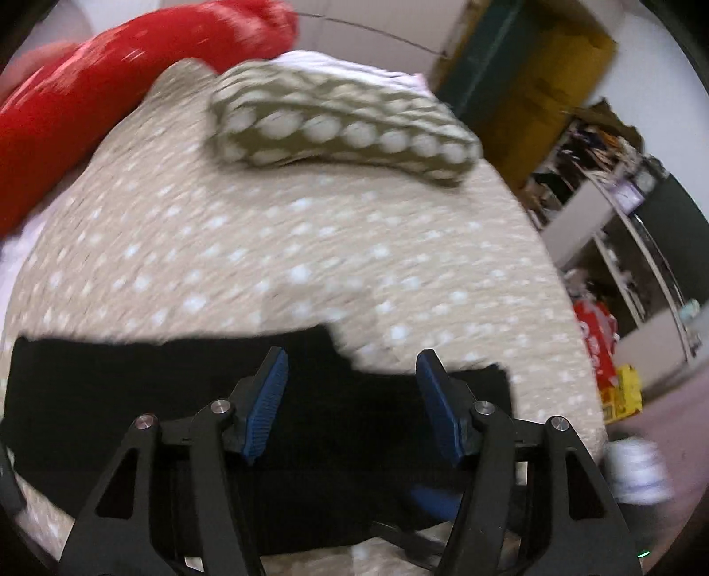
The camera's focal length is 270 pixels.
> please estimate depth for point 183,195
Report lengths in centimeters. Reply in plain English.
Approximately 25.1 centimetres.
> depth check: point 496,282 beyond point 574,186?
No.
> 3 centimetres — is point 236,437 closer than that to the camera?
No.
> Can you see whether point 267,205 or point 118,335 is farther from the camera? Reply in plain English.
Point 267,205 is the farther one.
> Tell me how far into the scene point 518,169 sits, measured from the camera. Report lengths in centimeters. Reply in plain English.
212.4 centimetres from the camera.
